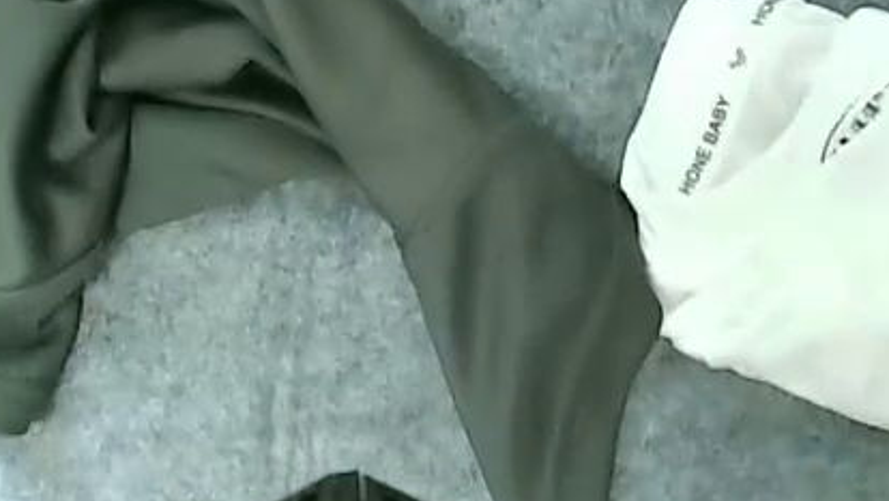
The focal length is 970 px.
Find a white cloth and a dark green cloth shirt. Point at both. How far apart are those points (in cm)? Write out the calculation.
White cloth: at (866, 190), depth ~ 24.4 cm
Dark green cloth shirt: at (26, 65), depth ~ 24.9 cm
Difference in the image plane ~ 21.5 cm
Depth difference = 24.9 - 24.4 = 0.5 cm
Total distance = sqrt(difference in the image plane**2 + depth difference**2) = sqrt(21.5**2 + 0.5**2) = 21.5 cm
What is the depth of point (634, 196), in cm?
26.7
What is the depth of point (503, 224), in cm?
25.4
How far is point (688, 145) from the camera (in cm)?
26.2
